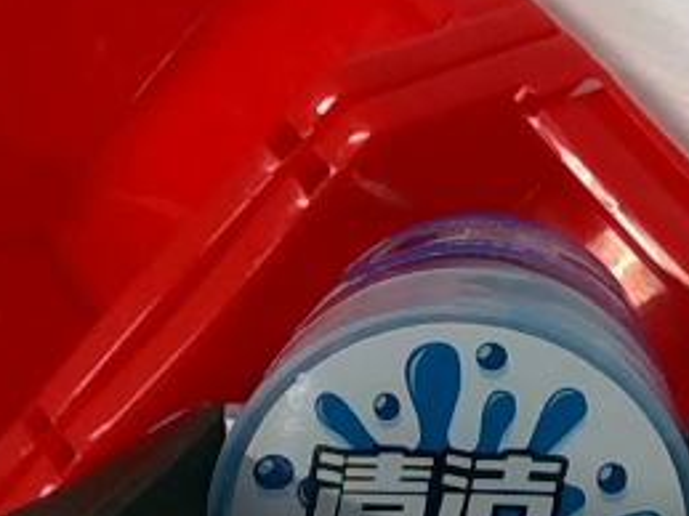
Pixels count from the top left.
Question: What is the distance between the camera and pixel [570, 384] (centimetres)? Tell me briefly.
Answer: Relative to the camera, pixel [570, 384] sits at a depth of 11.7 centimetres.

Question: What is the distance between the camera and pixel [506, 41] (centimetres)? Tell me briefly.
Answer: Relative to the camera, pixel [506, 41] sits at a depth of 23.5 centimetres.

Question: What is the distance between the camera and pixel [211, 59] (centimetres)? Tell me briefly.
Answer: Relative to the camera, pixel [211, 59] sits at a depth of 33.3 centimetres.

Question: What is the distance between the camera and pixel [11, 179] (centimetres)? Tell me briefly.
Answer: Relative to the camera, pixel [11, 179] sits at a depth of 33.6 centimetres.

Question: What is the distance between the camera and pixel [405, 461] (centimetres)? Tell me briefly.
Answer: Relative to the camera, pixel [405, 461] sits at a depth of 12.2 centimetres.

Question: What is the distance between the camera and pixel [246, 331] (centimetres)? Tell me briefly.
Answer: Relative to the camera, pixel [246, 331] sits at a depth of 23.4 centimetres.

